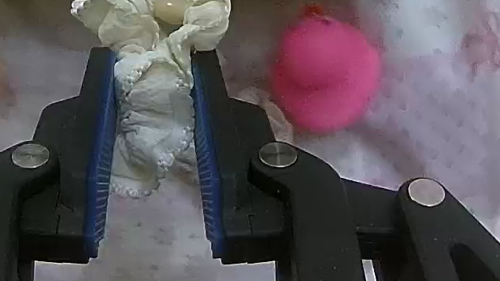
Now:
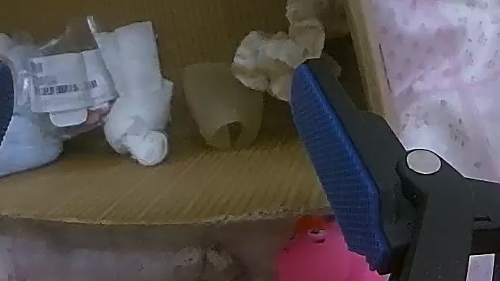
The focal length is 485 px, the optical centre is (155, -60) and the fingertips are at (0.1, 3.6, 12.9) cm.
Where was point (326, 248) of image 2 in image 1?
[329, 34]
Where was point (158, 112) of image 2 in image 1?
out of view
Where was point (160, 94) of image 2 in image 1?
out of view
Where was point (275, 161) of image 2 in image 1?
out of view
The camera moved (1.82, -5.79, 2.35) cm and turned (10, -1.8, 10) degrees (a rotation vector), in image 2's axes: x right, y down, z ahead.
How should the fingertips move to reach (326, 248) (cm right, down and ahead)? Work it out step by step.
Same point in image 1: (329, 34)
Lens distortion: too large to triangulate
Depth ≈ 13.7 cm
Right of the camera ≈ 6.0 cm
Down from the camera ≈ 10.8 cm
From the fingertips = (right, down, depth) - fingertips = (6.0, 10.8, 13.7) - (0.1, 3.6, 12.9) = (5.9, 7.2, 0.8) cm
Is that point where the fingertips would close? no
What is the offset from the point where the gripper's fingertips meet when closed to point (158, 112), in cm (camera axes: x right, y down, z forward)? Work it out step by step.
Same point in image 1: out of view, so can't triangulate
Depth ≈ 22.7 cm
Right of the camera ≈ 0.2 cm
Down from the camera ≈ 8.4 cm
From the fingertips = (right, down, depth) - fingertips = (0.2, 8.4, 22.7) - (0.1, 3.6, 12.9) = (0.1, 4.8, 9.8) cm
Is that point where the fingertips would close? no
